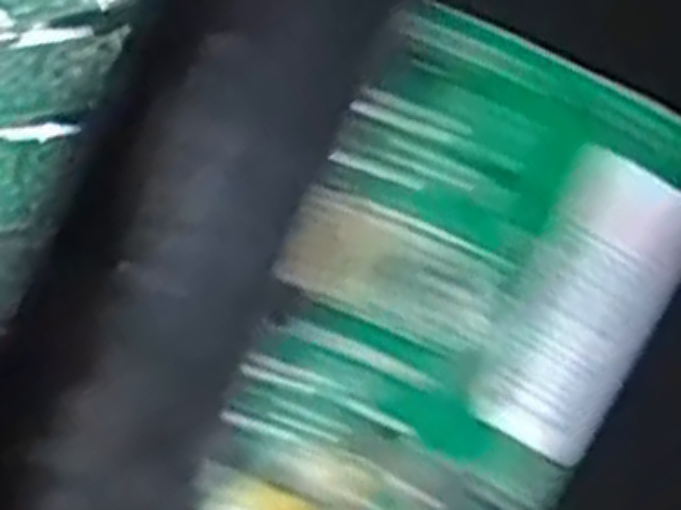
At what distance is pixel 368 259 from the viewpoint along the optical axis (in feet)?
0.708

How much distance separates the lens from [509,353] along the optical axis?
218 mm

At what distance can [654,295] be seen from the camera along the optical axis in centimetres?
21.8

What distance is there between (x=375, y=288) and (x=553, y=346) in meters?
0.031

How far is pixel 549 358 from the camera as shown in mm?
219

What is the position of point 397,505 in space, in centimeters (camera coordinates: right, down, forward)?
(1.0, 4.3, 22.3)

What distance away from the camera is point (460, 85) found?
0.695ft

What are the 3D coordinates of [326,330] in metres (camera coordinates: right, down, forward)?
(-0.002, 0.013, 0.219)

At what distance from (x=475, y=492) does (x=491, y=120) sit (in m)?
0.063

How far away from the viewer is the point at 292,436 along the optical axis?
22.2 cm

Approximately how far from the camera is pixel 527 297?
0.216 metres

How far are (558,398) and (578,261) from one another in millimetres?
24

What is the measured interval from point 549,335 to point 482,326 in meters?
0.011

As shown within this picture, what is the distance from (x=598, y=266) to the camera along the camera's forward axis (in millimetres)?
216

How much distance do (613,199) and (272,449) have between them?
7.0 cm

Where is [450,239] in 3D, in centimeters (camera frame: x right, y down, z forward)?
(1.8, -0.3, 21.5)

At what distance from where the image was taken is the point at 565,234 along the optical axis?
21.5 centimetres

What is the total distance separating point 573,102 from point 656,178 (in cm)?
1.9
